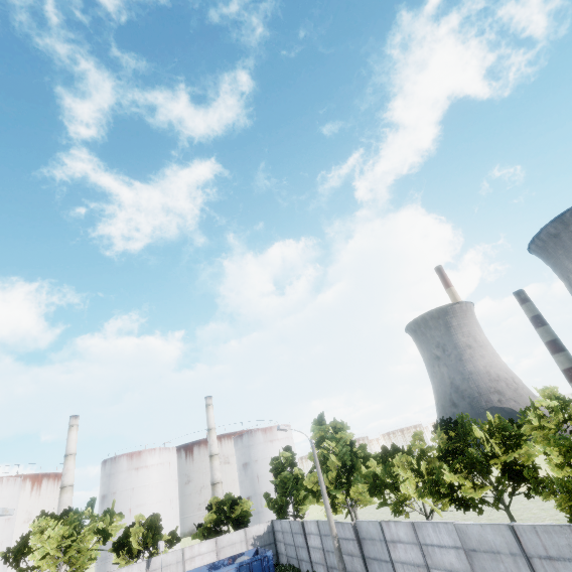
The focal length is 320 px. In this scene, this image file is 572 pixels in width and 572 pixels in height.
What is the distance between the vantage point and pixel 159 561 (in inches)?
1139

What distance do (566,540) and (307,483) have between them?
60.1 feet

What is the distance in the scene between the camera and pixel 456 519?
102 ft

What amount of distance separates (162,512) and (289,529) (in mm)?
37083

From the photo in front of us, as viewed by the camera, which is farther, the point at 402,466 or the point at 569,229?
the point at 569,229

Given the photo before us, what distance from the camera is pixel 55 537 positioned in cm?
2883

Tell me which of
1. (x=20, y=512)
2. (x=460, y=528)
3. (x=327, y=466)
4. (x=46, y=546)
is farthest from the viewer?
(x=20, y=512)

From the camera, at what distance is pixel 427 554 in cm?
1509

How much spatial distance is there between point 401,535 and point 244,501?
82.5 ft

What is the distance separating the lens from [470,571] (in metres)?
13.0

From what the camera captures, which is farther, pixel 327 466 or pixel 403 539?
pixel 327 466

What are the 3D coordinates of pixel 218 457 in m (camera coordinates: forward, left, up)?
(61.98, 13.03, -33.30)

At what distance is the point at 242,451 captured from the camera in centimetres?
6649

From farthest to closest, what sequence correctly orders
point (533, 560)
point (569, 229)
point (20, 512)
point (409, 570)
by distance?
point (20, 512) → point (569, 229) → point (409, 570) → point (533, 560)

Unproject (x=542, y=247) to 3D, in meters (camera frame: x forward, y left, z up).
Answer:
(78.55, -63.33, 9.33)

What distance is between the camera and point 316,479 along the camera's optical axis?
82.7ft

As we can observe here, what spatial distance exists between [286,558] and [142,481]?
36215 millimetres

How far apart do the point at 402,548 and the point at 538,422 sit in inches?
374

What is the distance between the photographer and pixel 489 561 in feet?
40.1

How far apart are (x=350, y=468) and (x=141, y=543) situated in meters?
21.1

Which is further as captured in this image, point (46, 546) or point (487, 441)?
point (46, 546)

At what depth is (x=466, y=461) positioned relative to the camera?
18.7 metres

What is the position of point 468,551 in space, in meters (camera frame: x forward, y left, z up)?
(13.02, -7.55, -10.97)
